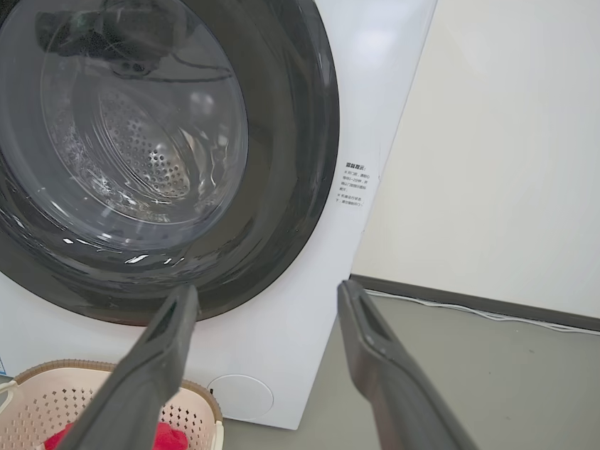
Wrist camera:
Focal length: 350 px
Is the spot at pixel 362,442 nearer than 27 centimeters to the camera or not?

No.

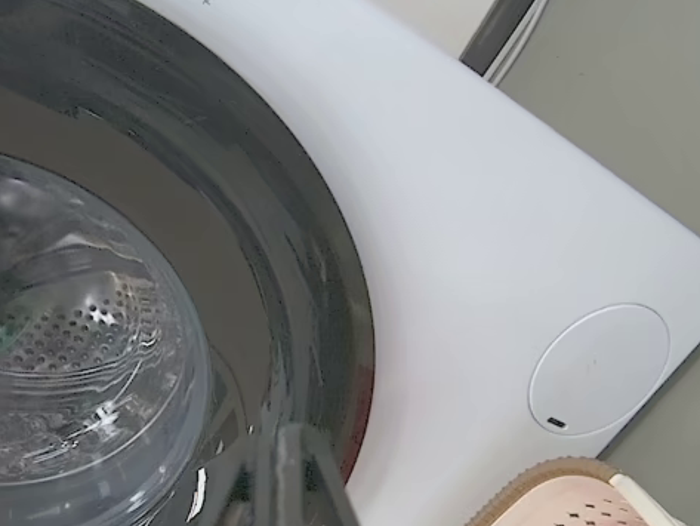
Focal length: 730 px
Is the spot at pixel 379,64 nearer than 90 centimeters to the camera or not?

Yes.

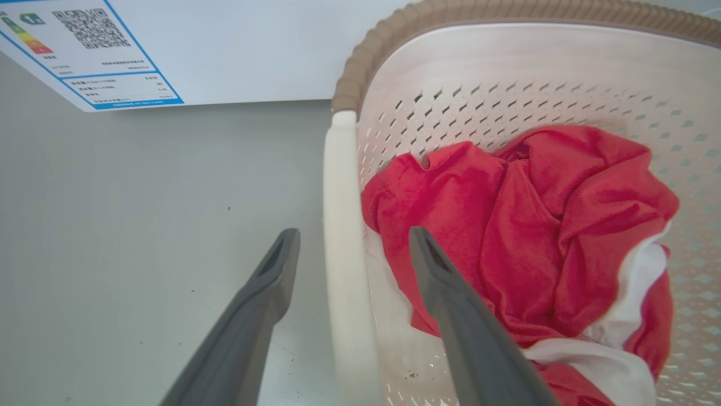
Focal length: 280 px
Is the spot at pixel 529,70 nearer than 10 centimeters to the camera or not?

No.

